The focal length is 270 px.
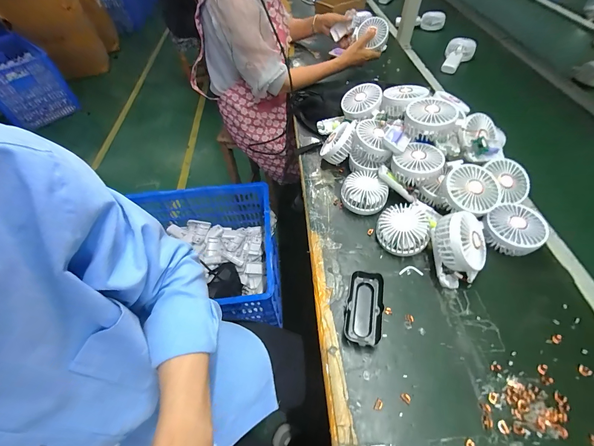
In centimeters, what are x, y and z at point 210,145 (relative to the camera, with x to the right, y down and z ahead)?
(-59.4, -53.0, 186.9)

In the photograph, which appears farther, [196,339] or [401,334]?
[401,334]

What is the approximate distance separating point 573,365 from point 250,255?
0.904 m

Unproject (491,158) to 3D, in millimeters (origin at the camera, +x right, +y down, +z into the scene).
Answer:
(358, -118, 503)

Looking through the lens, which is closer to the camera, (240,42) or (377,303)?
(377,303)

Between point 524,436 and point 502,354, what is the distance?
3.55 inches

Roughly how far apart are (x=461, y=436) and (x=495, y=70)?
1.036 m

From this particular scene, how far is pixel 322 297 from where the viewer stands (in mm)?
443

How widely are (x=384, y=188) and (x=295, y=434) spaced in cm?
78.4

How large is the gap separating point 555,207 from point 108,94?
2.548 m

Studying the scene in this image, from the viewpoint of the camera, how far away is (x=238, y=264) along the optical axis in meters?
1.047

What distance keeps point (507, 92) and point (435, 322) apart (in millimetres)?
835

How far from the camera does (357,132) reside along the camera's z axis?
0.520m

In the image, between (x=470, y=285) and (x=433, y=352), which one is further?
(x=470, y=285)

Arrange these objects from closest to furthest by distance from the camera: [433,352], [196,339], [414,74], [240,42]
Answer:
[196,339] → [433,352] → [240,42] → [414,74]

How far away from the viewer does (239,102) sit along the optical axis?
0.853 m

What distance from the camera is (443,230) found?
1.330ft

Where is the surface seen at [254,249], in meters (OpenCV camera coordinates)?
(-0.171, 0.107, 1.092)

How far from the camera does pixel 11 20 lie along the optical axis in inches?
67.60

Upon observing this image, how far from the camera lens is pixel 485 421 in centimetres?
33.4

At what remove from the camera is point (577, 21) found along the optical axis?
1.031 m

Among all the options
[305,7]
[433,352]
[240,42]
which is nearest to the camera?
[433,352]

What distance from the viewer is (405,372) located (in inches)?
14.68
